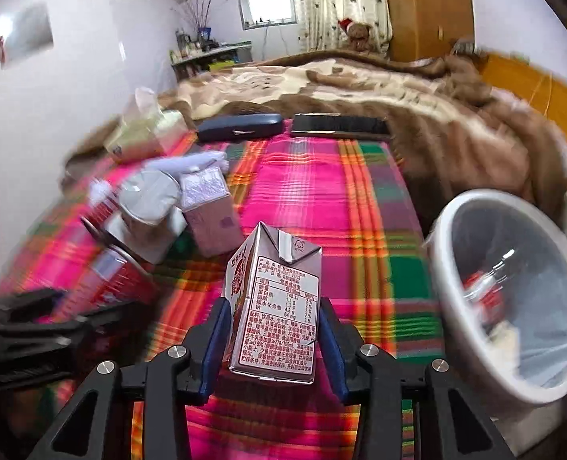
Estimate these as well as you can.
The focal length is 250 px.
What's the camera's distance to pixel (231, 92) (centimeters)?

85.5 centimeters

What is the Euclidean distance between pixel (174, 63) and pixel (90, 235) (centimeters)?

241.5 centimeters

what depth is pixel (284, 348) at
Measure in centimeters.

9.1 centimeters

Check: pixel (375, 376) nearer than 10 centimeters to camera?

yes

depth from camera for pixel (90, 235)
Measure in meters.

0.236 meters

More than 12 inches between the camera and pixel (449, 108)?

yes

